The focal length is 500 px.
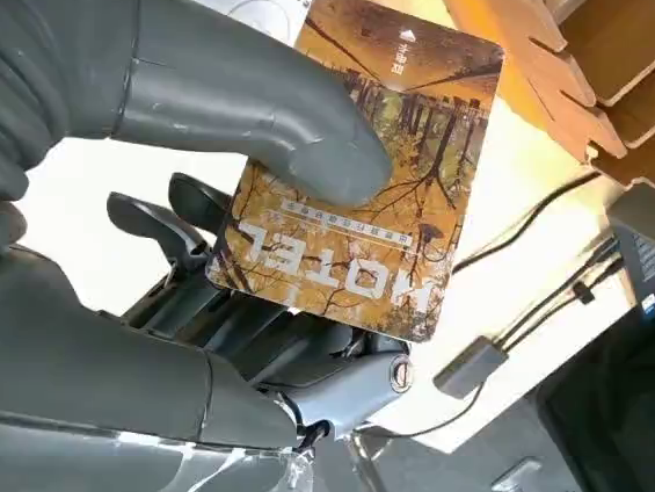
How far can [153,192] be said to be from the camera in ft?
0.91

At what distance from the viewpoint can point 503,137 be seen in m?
0.33

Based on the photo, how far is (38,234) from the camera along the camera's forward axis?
27.1 cm

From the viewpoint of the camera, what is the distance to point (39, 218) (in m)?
0.27

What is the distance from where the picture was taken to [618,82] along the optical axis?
18.0cm

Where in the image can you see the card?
[415,178]

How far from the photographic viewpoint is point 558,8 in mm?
211
